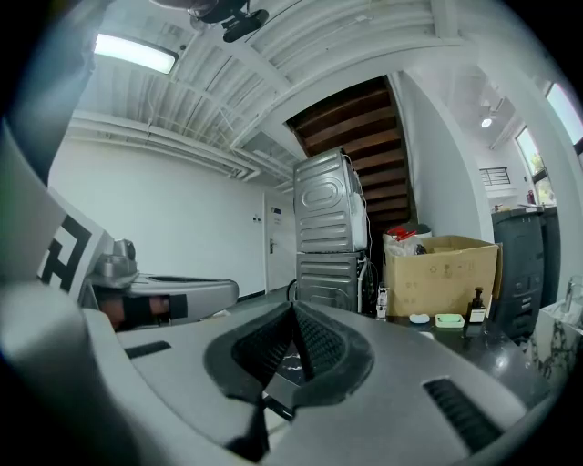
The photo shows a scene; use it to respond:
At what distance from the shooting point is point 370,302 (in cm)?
112.1

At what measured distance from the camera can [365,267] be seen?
917 millimetres

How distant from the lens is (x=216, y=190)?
210.5 centimetres

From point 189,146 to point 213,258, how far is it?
169.1 cm

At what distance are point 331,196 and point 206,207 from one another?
1935 millimetres

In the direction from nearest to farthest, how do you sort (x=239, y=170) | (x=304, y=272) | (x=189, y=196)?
(x=304, y=272) → (x=189, y=196) → (x=239, y=170)

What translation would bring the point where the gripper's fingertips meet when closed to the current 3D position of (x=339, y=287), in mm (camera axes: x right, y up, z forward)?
(334, -336, 822)

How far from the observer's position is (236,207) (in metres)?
2.376

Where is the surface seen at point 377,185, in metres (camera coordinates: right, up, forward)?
(1.258, 0.722, 1.827)

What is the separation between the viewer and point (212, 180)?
2.061 meters

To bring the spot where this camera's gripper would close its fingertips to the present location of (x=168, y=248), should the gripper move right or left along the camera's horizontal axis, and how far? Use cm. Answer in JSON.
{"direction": "left", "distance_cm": 170.6}

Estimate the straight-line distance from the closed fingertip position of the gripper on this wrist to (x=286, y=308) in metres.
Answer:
0.011

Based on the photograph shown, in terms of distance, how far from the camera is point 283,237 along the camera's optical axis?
125.55 inches

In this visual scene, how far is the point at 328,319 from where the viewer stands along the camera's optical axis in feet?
0.245

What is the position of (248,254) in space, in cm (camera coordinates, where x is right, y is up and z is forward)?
(-84.0, -39.2, 246.0)

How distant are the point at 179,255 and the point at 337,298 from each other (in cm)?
204.8

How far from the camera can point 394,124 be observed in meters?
1.140

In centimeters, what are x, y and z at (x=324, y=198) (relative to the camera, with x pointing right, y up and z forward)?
(24.1, 26.7, 104.0)

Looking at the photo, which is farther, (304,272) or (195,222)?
(195,222)

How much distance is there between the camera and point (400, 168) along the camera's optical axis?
60.50 inches

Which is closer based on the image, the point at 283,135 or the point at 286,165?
the point at 283,135

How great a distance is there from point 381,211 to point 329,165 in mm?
1649

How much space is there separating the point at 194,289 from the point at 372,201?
2.487 metres

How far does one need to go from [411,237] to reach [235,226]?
2399 mm

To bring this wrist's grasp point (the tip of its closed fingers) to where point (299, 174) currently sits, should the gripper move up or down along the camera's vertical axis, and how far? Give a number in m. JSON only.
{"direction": "up", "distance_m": 0.592}

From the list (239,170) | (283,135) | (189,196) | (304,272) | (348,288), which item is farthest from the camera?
(239,170)
